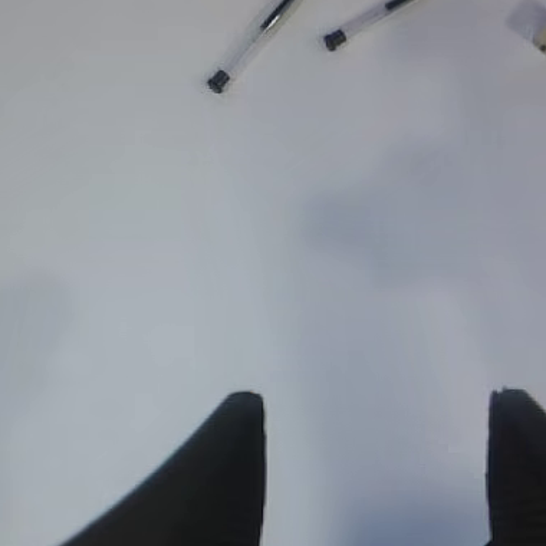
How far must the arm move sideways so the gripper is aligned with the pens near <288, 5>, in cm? Left: 4.3 cm
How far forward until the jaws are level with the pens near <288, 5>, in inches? 10.8 in
